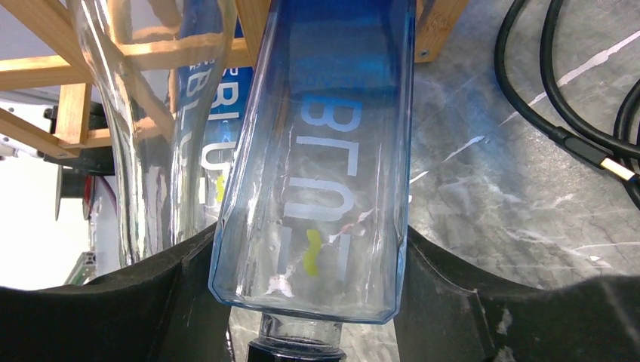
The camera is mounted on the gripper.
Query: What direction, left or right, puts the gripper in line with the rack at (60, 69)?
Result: left
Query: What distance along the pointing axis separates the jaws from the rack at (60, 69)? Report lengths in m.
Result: 0.107 m
